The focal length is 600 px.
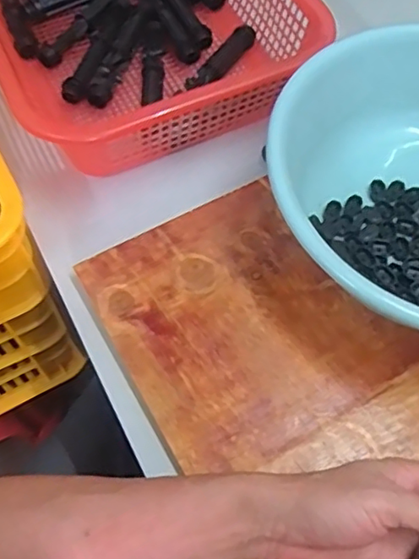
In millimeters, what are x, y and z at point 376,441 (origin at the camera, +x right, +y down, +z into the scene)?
(125, 121, 442)

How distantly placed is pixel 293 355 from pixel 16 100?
0.306m

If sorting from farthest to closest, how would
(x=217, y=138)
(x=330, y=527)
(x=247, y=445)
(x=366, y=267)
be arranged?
1. (x=217, y=138)
2. (x=366, y=267)
3. (x=247, y=445)
4. (x=330, y=527)

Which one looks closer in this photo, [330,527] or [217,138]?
[330,527]

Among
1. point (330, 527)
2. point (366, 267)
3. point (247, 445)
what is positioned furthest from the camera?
point (366, 267)

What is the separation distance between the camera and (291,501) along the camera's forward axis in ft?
1.207

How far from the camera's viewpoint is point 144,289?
504 millimetres

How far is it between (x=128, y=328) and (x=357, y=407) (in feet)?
0.624

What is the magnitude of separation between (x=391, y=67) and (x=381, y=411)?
28.2 cm

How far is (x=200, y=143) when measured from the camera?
59.4 centimetres

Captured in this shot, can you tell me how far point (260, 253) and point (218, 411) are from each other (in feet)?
0.468

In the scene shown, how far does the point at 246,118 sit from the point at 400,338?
26.3 cm

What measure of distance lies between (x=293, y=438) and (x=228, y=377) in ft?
0.221

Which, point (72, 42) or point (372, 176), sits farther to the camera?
point (72, 42)

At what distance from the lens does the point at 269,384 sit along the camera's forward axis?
0.464m

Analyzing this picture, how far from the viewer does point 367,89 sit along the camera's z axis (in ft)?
1.638

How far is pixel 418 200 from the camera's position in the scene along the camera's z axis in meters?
0.531

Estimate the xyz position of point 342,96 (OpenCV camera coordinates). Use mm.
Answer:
(114, -157, 501)

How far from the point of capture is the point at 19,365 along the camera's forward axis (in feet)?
2.189

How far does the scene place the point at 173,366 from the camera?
0.475 metres

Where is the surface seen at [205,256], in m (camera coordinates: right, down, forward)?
(-0.002, -0.020, 0.516)

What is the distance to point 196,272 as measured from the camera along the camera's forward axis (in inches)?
20.12
